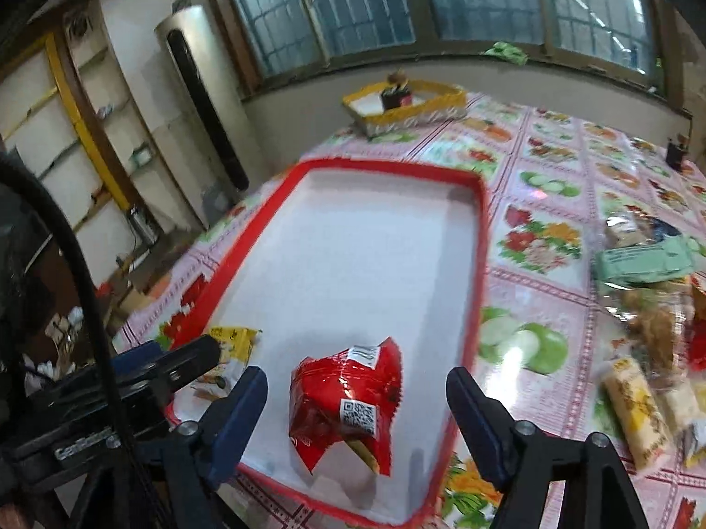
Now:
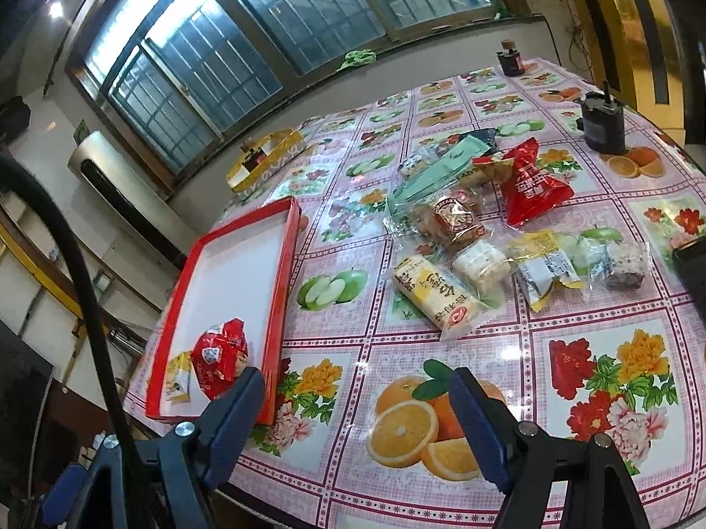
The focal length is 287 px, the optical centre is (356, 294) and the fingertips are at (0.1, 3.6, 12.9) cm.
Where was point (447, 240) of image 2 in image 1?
[663, 360]
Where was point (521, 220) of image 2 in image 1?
[696, 364]
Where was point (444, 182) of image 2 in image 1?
[658, 277]
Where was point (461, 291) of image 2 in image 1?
[664, 431]
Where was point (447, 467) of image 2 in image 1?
out of view
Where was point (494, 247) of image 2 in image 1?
[693, 395]
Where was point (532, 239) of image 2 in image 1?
[701, 392]
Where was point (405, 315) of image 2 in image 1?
[604, 427]
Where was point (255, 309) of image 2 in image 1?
[401, 314]
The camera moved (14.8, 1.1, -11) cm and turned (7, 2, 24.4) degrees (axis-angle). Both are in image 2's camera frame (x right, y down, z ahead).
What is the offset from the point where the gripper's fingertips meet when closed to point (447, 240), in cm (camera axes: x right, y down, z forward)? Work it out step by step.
Match in image 1: (663, 360)
Lens distortion: too large to triangulate
Estimated depth ≈ 22.5 cm
Right of the camera ≈ 7.5 cm
Down from the camera ≈ -4.5 cm
Offset = (right, down, depth) - fingertips = (7.5, -4.5, 22.5) - (0.1, 3.6, 12.9) = (7.4, -8.1, 9.6) cm
Between the fingers? no
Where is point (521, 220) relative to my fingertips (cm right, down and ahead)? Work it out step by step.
Match in image 1: (696, 364)
Lens distortion: too large to triangulate
Estimated depth ≈ 21.5 cm
Right of the camera ≈ 14.4 cm
Down from the camera ≈ -6.5 cm
Offset = (right, down, depth) - fingertips = (14.4, -6.5, 21.5) - (0.1, 3.6, 12.9) = (14.3, -10.1, 8.6) cm
Between the fingers? no
